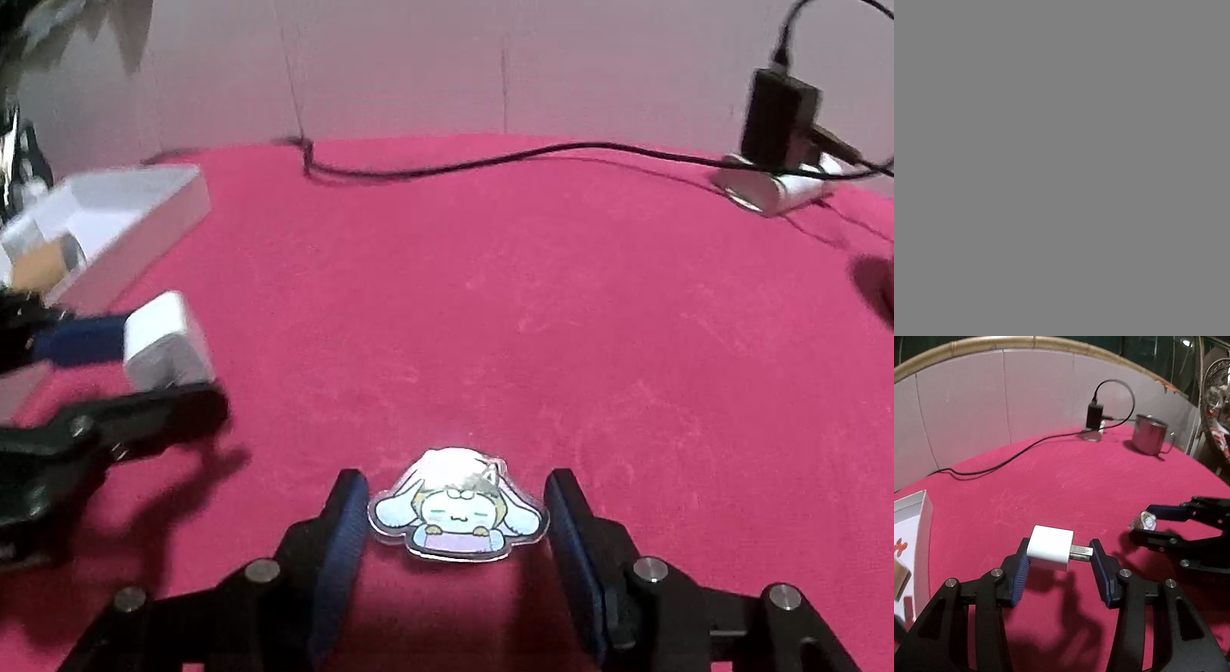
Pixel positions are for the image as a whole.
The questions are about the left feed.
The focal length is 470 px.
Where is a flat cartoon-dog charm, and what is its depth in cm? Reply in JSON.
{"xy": [459, 516], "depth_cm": 10.8}
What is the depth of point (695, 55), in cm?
27.8
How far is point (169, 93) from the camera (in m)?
0.38
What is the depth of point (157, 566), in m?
0.13
